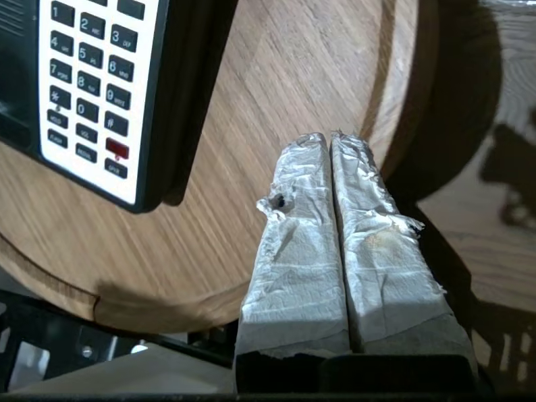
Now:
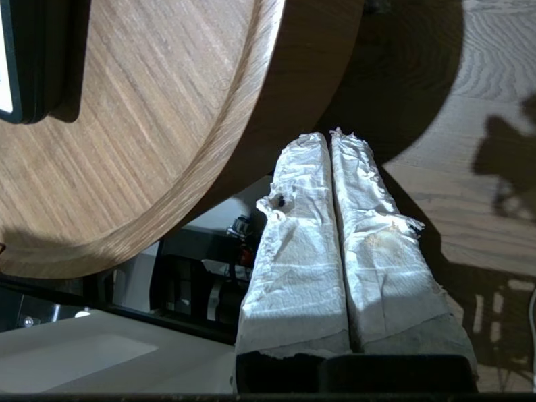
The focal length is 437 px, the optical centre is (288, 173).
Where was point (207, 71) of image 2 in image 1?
hidden
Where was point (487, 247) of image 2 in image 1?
[517, 287]
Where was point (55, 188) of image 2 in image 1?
[156, 252]
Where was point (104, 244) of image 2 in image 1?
[201, 308]
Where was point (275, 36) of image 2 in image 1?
[386, 148]
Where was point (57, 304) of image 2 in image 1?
[115, 336]
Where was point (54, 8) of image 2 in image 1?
[183, 108]
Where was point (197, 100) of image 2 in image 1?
hidden
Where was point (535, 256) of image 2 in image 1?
out of view
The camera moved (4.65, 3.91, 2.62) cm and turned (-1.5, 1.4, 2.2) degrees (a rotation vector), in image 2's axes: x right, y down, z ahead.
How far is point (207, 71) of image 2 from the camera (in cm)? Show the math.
In image 1: hidden, so can't triangulate
Depth: about 20.6 cm
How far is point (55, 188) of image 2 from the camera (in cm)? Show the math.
In image 1: (156, 252)
Lens distortion: small
Corrected for the turn = (156, 252) rotated by (1.5, -1.4, -2.2) degrees = (148, 246)
Shift in x = 148 - 55 = 93 px
Pixels from centre = 148 - 288 = -140 px
Depth = (focal length * move right - pixels from centre * move ahead) / shift = (437 * 4.65 - (-140) * 2.62) / 93 = (2032.05 - (-366.8)) / 93 = 2398.85 / 93 = 25.8 cm
